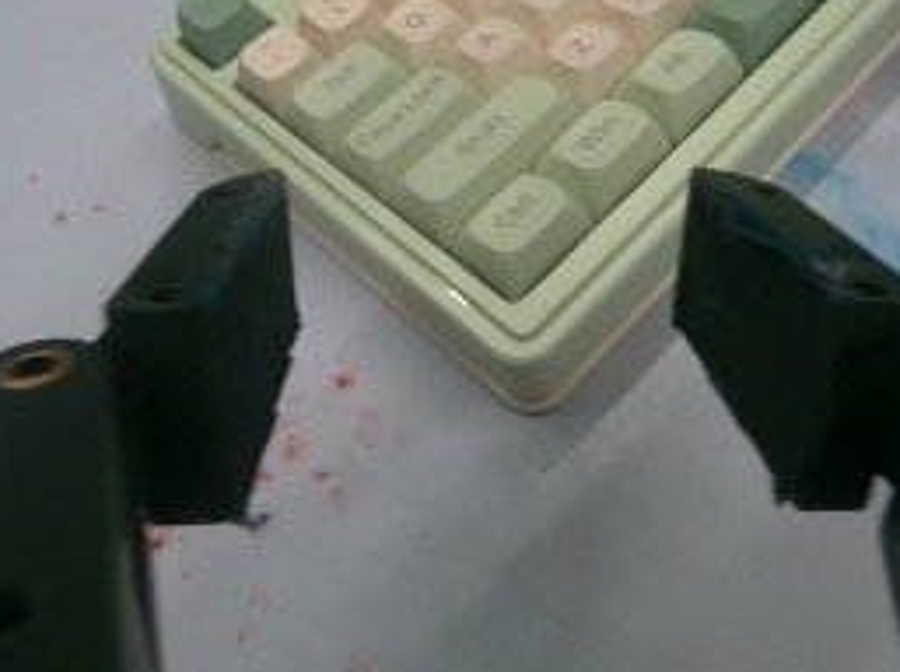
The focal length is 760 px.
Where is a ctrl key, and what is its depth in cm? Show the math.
Location: (527, 229)
Opposite edges: (480, 275), (562, 194)
Size in pixels = √((562 − 480)² + (275 − 194)²) = 115 px
Real size ≈ 2.1 cm
Depth = focal length × real size ÷ size in pixels = 760 × 2.1 ÷ 115 = 13.9 cm
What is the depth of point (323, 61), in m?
0.18
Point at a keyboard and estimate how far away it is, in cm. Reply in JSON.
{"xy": [523, 33], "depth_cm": 16.6}
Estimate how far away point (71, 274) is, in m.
0.20
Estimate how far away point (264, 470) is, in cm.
15.8
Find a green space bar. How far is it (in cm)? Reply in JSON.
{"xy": [761, 5], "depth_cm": 15.6}
